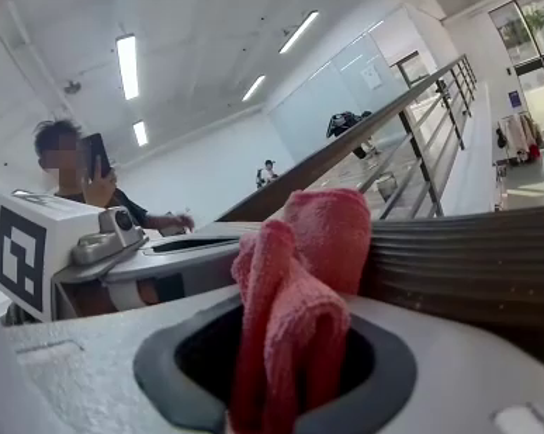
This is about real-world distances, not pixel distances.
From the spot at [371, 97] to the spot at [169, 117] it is 489.0 cm.
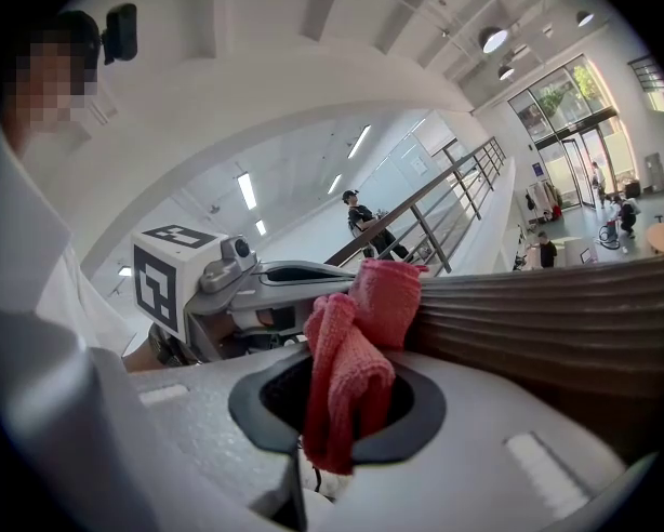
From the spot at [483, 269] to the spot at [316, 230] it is 560.6 cm.
